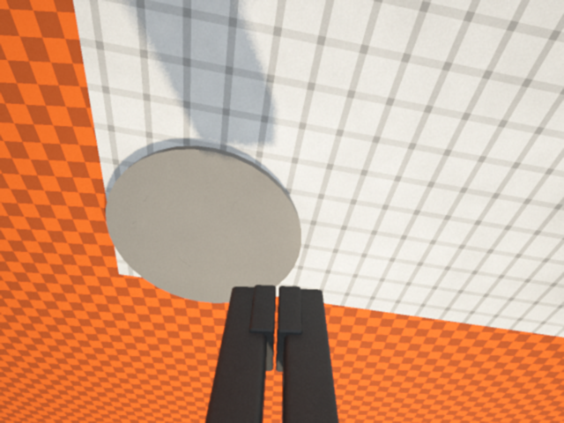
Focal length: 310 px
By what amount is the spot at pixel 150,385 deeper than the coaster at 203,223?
10.1 cm.

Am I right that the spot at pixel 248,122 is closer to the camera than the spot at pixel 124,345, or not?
Yes.

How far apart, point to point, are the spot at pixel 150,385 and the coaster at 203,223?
18.3 cm.

